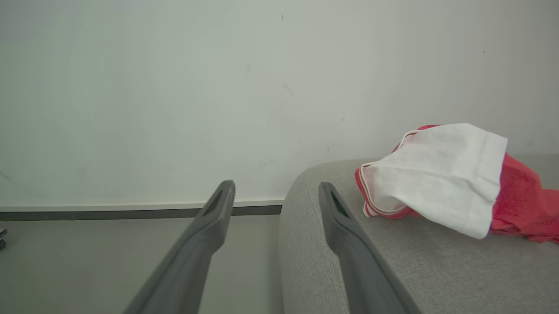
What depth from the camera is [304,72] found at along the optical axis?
21.29 inches

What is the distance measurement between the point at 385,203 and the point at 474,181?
0.072m

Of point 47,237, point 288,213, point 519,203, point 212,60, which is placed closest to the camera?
point 519,203

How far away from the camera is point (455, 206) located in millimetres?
169

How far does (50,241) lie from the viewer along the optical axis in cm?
63.3

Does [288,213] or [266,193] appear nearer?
[288,213]

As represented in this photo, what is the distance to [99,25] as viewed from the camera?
457mm

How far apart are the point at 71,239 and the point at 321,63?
906mm

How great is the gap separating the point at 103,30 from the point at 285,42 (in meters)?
0.417

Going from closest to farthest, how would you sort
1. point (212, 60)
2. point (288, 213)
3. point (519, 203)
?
point (519, 203), point (288, 213), point (212, 60)

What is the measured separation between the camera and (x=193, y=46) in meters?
0.496

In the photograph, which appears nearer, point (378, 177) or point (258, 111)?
point (378, 177)

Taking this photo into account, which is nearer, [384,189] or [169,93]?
[384,189]

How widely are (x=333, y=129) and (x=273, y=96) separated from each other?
200 mm

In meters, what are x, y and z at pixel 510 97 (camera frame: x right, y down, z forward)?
(0.690, -0.227, 0.600)

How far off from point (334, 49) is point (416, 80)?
24.5cm

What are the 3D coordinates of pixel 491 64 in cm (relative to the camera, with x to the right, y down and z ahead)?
(57.8, -29.7, 54.9)

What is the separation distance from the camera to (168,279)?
0.197ft

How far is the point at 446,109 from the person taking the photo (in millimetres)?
610

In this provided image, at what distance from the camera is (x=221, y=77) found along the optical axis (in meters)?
0.535

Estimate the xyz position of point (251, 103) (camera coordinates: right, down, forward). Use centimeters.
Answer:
(-7.4, -18.8, 57.1)

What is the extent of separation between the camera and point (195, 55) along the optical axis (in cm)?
50.5

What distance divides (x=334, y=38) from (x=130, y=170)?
2.227 ft
